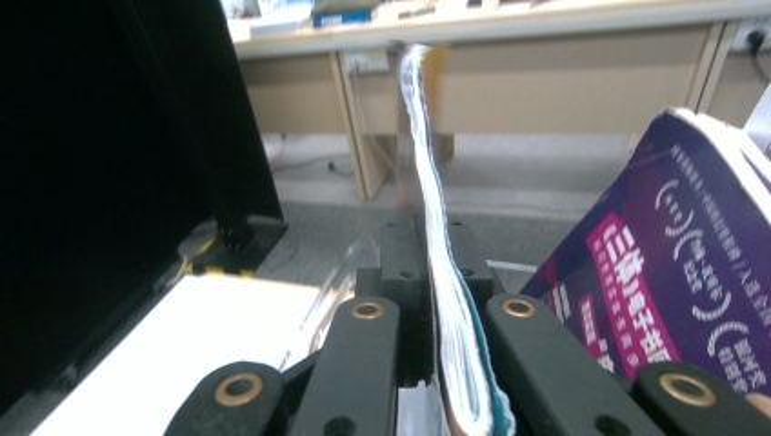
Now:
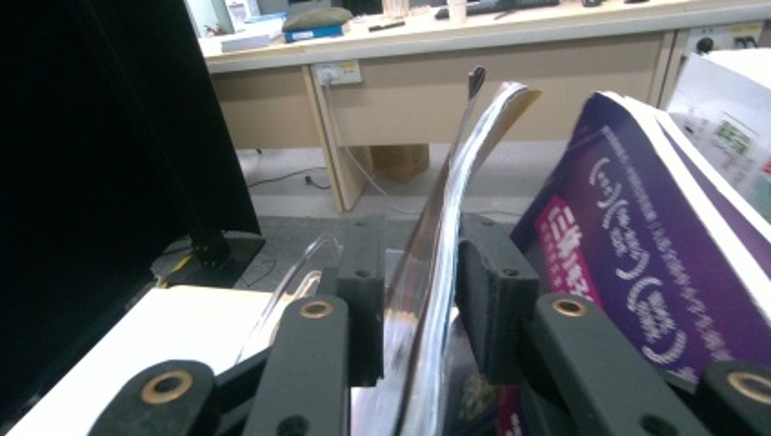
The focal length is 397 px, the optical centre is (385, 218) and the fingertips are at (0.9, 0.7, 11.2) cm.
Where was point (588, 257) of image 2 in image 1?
[653, 286]
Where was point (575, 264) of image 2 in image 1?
[637, 292]
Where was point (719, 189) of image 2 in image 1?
out of view
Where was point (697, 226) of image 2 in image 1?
out of view
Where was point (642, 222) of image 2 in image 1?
[723, 259]
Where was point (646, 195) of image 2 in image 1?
[727, 228]
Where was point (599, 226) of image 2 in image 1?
[667, 255]
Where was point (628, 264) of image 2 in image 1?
[706, 303]
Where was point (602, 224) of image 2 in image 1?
[672, 254]
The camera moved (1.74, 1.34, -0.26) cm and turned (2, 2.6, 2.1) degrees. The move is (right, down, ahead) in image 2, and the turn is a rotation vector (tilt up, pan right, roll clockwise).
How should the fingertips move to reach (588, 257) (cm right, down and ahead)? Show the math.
In image 1: (653, 286)
Lens distortion: small
With the camera's turn undone = (653, 286) rotated by (-2, -2.6, -2.1) degrees = (632, 289)
Parallax in x = 632 - 588 = 44 px
Pixels from centre = 632 - 385 = 247 px
Depth = (focal length * move right - pixels from centre * move ahead) / parallax = (397 * 1.74 - 247 * (-0.26)) / 44 = (690.78 - (-64.22)) / 44 = 755 / 44 = 17.2 cm
Right of the camera = (x - centre x) * depth / focal length = (588 - 385) * 17.2 / 397 = 8.8 cm
Down from the camera = (y - centre y) * depth / focal length = (257 - 218) * 17.2 / 397 = 1.7 cm
From the fingertips = (right, down, depth) - fingertips = (8.8, 1.7, 17.2) - (0.9, 0.7, 11.2) = (7.9, 1.0, 6.0) cm
Between the fingers? no
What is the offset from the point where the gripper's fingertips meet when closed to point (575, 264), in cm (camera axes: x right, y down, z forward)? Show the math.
In image 1: (637, 292)
Lens distortion: small
With the camera's turn undone = (637, 292) rotated by (-2, -2.6, -2.1) degrees = (617, 295)
Parallax in x = 617 - 575 = 42 px
Pixels from centre = 617 - 385 = 232 px
Depth = (focal length * move right - pixels from centre * move ahead) / parallax = (397 * 1.74 - 232 * (-0.26)) / 42 = (690.78 - (-60.32)) / 42 = 751.1 / 42 = 17.9 cm
Right of the camera = (x - centre x) * depth / focal length = (575 - 385) * 17.9 / 397 = 8.6 cm
Down from the camera = (y - centre y) * depth / focal length = (264 - 218) * 17.9 / 397 = 2.1 cm
From the fingertips = (right, down, depth) - fingertips = (8.6, 2.1, 17.9) - (0.9, 0.7, 11.2) = (7.7, 1.4, 6.7) cm
Between the fingers? no
